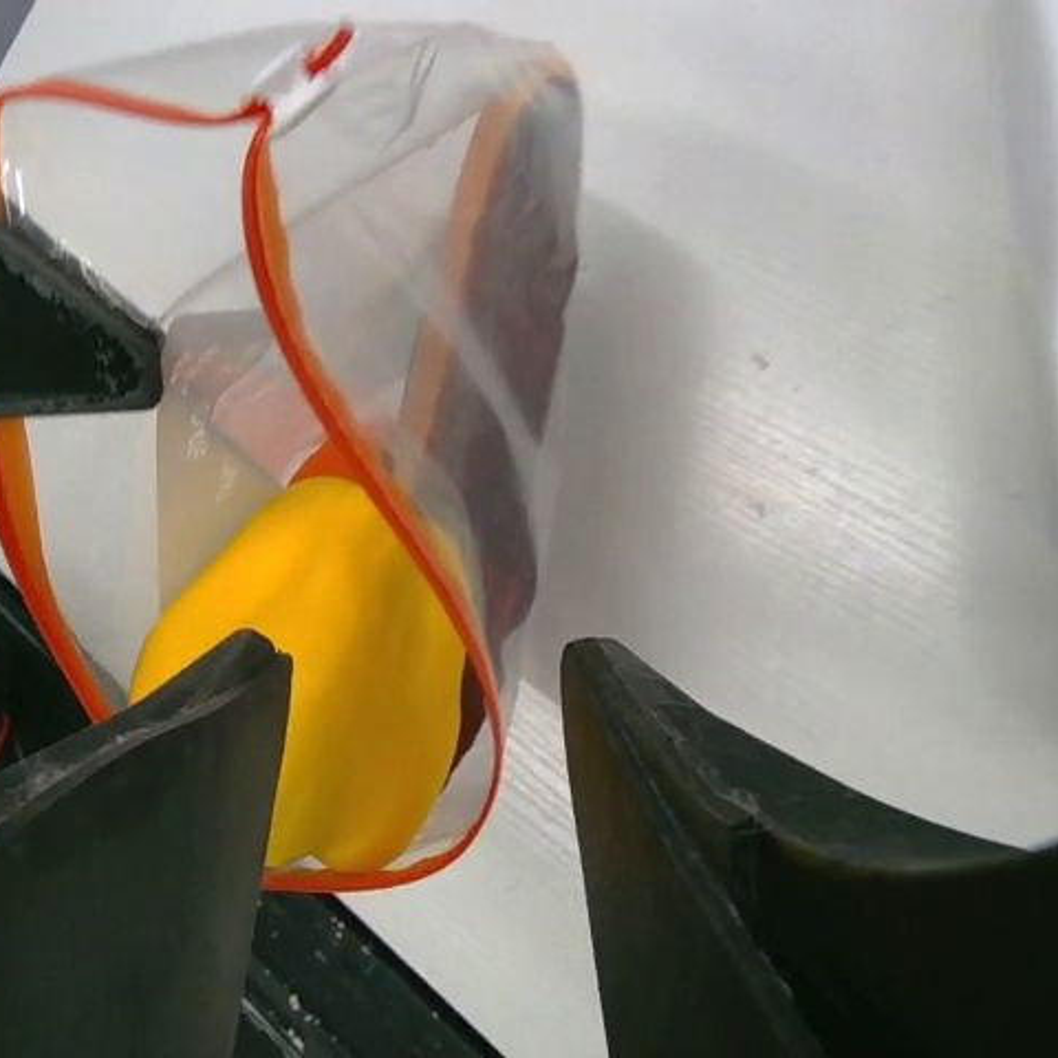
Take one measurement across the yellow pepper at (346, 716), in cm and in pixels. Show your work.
Physical size ≈ 7.7 cm
Edge pixels: (219, 556), (426, 817)
Size in pixels = sqrt((426 - 219)^2 + (817 - 556)^2) = 333 px
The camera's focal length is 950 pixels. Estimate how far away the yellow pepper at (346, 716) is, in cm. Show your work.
Depth = focal length * physical size / size in pixels = 950 * 7.7 / 333 = 22.0 cm
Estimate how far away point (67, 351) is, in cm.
18.5
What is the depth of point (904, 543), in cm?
36.5
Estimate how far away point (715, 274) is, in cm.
40.5
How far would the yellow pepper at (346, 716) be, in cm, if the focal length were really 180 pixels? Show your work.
Depth = focal length * physical size / size in pixels = 180 * 7.7 / 333 = 4.2 cm
